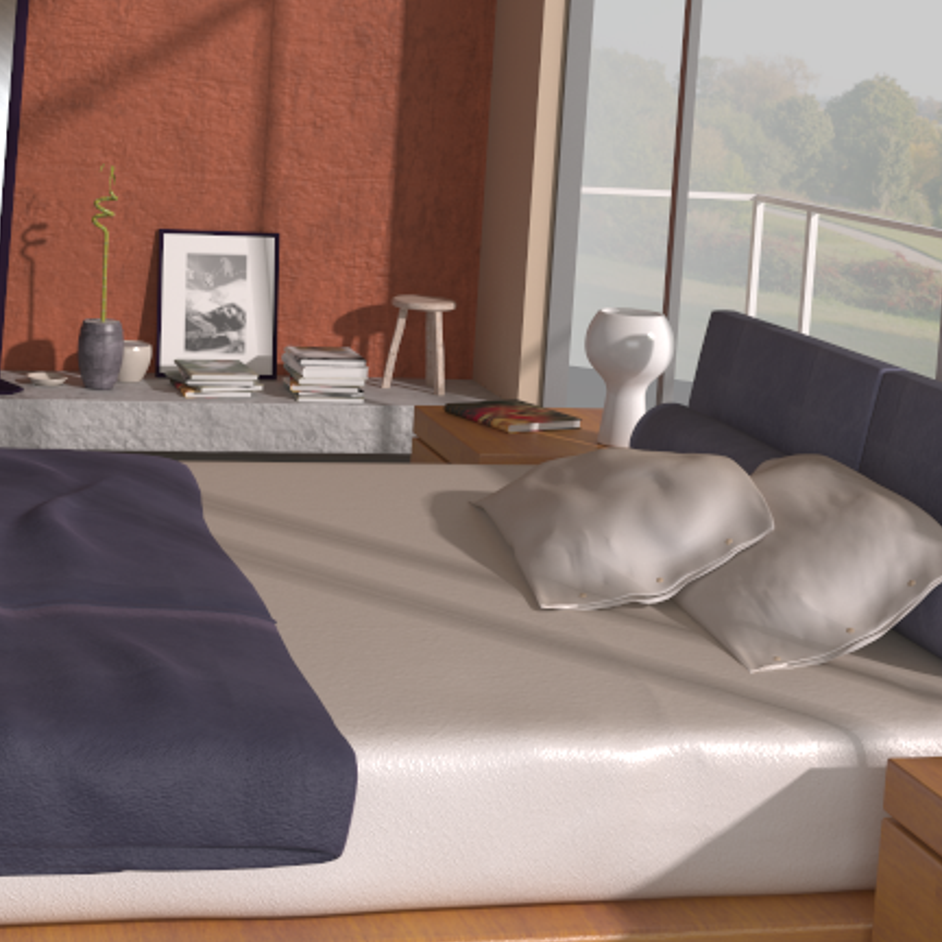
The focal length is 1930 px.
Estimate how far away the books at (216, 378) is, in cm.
700.6
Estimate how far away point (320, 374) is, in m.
7.056
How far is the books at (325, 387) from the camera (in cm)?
705.2
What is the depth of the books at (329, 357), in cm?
706.9
